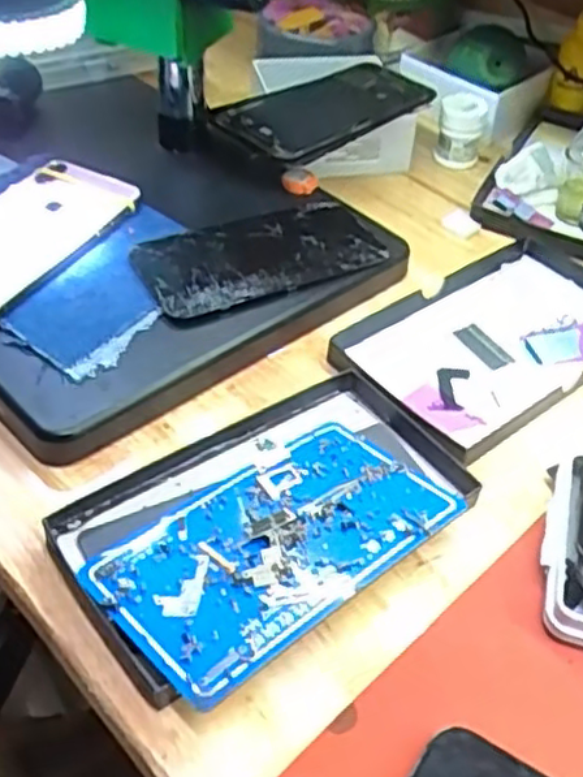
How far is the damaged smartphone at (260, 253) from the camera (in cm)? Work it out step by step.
Edge pixels: (146, 289), (372, 230)
Real span across the view ~ 13.8 cm
Apparent span = sqrt((372 - 146)**2 + (289 - 230)**2) = 234 px
Focal length ~ 840 px
Distance = focal length * real span / apparent span = 840 * 13.8 / 234 = 49.5 cm
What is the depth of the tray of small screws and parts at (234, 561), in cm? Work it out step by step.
Edge pixels: (101, 638), (398, 409)
Real span across the view ~ 16.7 cm
Apparent span = sqrt((398 - 101)**2 + (638 - 409)**2) = 375 px
Distance = focal length * real span / apparent span = 840 * 16.7 / 375 = 37.4 cm
